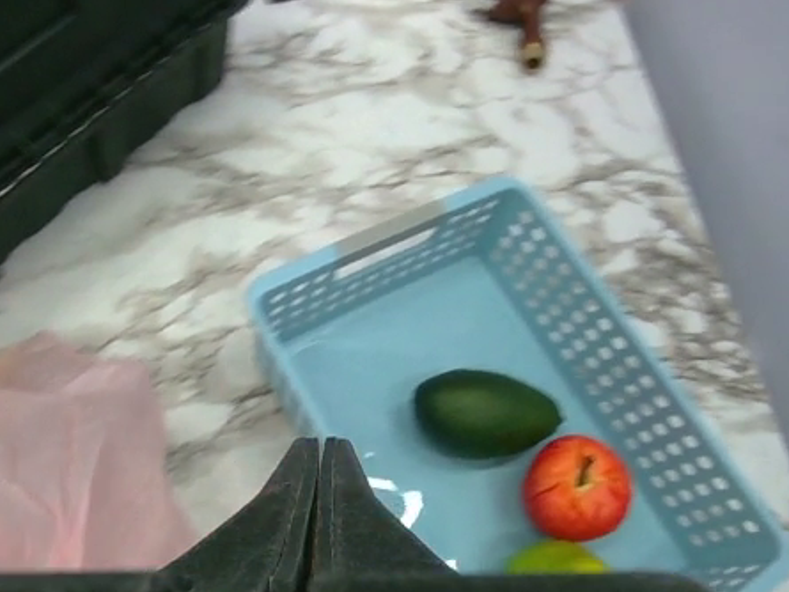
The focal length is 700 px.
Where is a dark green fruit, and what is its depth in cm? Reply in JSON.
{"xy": [486, 413], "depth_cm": 42.3}
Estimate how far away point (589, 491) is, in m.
0.408
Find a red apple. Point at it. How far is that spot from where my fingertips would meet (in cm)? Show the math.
Where the fingertips would meet: at (323, 457), depth ≈ 14.9 cm
Red apple: at (577, 486), depth ≈ 41.0 cm
Ahead = object depth − fingertip depth = 41.0 − 14.9 = 26.1 cm
Right of the fingertips ≈ 13.9 cm
Down from the fingertips ≈ 5.2 cm
Total distance = √(ahead² + right² + down²) = √(26.1² + 13.9² + 5.2²) = 30.0 cm
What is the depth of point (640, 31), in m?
0.673
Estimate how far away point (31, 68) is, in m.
0.351
